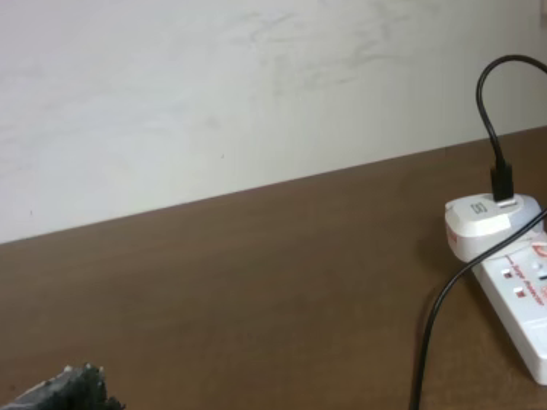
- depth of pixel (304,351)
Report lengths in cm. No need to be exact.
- 35 cm
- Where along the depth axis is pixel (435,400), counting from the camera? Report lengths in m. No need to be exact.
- 0.28 m
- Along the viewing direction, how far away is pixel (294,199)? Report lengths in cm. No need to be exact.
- 58 cm
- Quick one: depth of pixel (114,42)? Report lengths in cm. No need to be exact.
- 57 cm
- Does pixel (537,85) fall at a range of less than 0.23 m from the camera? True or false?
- false
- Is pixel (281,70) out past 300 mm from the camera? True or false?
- true
